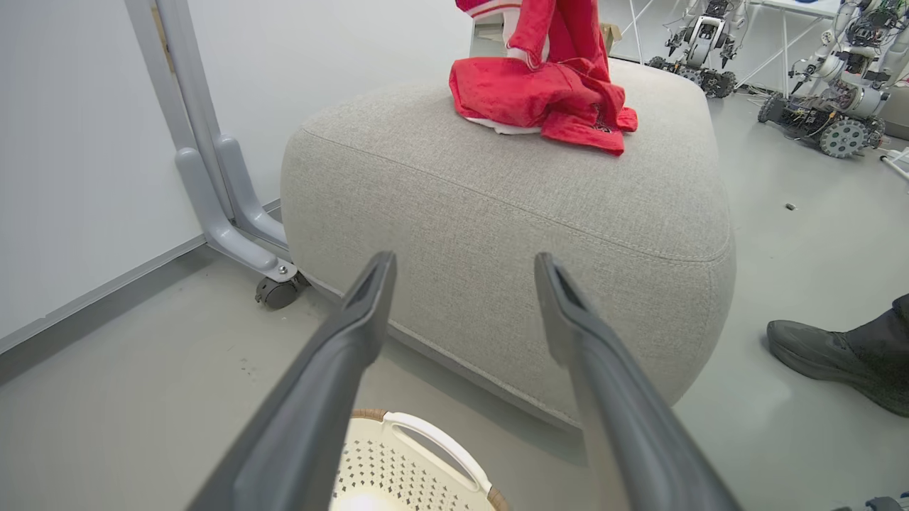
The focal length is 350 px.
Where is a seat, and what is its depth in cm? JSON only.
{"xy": [510, 213], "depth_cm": 34.7}
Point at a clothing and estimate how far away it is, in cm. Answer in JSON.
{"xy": [546, 91], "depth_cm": 36.5}
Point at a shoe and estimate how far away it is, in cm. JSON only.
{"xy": [817, 347], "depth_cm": 62.9}
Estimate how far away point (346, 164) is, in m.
0.418
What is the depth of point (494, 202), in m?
0.353
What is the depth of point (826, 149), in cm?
188.2
